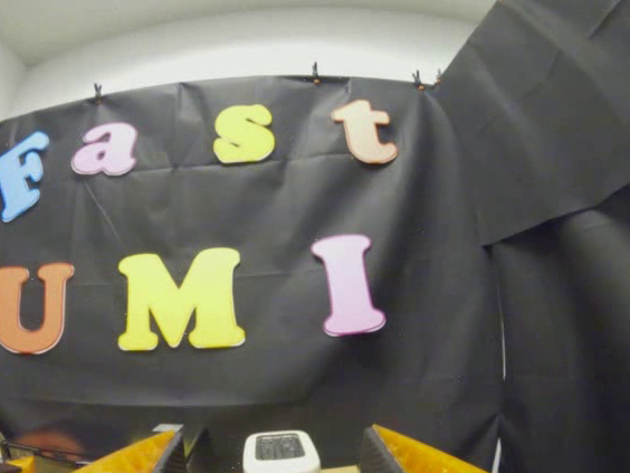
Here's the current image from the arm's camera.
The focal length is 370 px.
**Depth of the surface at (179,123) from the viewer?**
It's 1099 millimeters away.

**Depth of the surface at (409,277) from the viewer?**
It's 1015 millimeters away.

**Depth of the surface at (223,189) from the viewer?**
It's 1047 millimeters away.

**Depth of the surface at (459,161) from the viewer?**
It's 1174 millimeters away.

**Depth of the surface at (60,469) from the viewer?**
It's 346 millimeters away.

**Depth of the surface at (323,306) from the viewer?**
It's 947 millimeters away.

